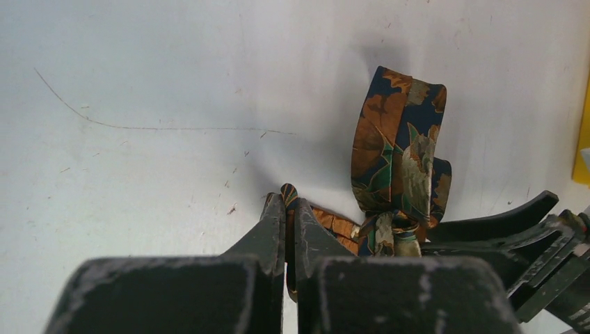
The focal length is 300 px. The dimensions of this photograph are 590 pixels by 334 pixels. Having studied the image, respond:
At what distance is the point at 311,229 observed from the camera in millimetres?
99

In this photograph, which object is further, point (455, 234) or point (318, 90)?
point (455, 234)

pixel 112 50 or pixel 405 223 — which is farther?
pixel 405 223

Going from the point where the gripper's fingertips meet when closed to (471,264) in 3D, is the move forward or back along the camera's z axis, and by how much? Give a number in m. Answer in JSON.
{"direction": "back", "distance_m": 0.115}

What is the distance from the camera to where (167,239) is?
0.209 metres

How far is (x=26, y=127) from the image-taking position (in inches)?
6.53

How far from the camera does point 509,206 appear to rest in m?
0.416

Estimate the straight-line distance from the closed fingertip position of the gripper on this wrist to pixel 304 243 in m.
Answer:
0.063

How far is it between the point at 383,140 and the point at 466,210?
0.744 feet

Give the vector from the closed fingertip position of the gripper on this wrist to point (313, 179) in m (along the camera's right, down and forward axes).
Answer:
(0.017, -0.008, 0.110)

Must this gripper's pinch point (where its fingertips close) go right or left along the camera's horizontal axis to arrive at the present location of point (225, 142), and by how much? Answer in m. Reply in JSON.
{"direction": "left", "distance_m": 0.050}

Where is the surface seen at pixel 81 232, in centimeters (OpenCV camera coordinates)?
(-13.5, 4.1, 18.5)

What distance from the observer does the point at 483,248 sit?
0.232 meters

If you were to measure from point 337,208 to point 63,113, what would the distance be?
21.3 centimetres

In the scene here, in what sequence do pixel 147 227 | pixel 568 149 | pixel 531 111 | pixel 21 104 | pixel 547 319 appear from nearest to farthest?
1. pixel 21 104
2. pixel 147 227
3. pixel 531 111
4. pixel 568 149
5. pixel 547 319

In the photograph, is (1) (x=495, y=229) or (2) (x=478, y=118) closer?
(1) (x=495, y=229)

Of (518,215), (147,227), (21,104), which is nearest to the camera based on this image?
(21,104)

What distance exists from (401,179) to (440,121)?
0.168 feet

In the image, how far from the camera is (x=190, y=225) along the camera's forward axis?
216 millimetres

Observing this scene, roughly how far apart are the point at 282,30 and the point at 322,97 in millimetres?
61

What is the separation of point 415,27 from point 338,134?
0.444ft

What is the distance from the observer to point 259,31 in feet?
0.718

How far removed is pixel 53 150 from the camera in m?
0.173

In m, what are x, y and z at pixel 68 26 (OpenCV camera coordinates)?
(-0.130, -0.080, 0.168)

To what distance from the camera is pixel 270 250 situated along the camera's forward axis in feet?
0.266

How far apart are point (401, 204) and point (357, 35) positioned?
15.0cm

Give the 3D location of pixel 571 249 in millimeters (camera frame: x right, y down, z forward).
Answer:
(184, 55, 199)
